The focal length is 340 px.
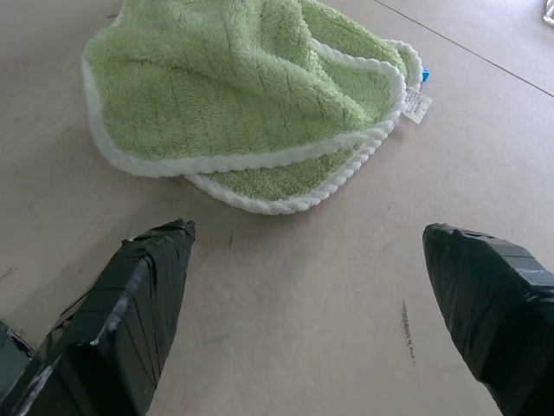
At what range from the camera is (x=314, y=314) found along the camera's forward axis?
0.145 metres

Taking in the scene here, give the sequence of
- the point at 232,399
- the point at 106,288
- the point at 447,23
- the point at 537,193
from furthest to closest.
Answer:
the point at 447,23 > the point at 537,193 > the point at 232,399 > the point at 106,288

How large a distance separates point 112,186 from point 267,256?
76mm

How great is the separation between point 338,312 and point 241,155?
83 millimetres

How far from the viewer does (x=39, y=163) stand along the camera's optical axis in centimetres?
15.2

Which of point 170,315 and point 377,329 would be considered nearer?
point 170,315

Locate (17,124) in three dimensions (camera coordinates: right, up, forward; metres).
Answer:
(-0.121, 0.040, 0.160)

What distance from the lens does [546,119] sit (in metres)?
0.263

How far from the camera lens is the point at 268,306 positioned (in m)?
0.143

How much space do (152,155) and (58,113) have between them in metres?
0.055

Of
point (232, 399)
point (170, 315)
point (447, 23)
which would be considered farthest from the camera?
point (447, 23)

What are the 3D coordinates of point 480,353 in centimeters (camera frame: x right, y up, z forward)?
(4.5, -3.1, 7.2)

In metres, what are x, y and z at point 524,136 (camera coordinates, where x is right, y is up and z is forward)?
(0.182, 0.052, 0.244)

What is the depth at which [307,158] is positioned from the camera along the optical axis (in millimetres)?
168

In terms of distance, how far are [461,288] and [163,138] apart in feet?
0.431

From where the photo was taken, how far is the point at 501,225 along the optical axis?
7.47 inches

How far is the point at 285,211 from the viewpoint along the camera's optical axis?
15.8cm

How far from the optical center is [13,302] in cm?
12.4

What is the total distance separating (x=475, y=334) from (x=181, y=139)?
0.435 ft

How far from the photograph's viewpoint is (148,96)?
0.159 m

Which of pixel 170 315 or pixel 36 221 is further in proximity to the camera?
pixel 36 221

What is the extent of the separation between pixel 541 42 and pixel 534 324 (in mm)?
396

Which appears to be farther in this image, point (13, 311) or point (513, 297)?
point (13, 311)
